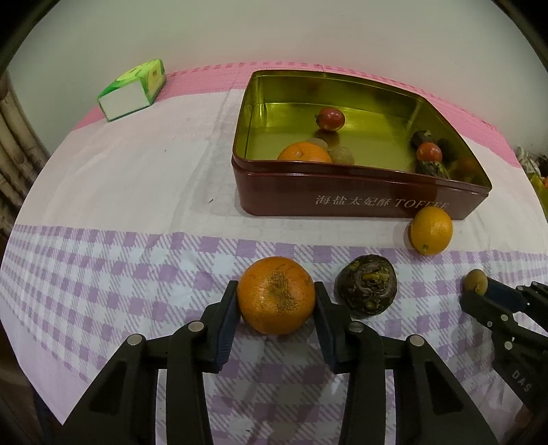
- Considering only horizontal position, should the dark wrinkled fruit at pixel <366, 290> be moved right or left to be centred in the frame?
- left
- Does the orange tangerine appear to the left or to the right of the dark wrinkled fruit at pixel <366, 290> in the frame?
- left
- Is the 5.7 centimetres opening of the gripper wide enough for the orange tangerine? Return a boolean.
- true
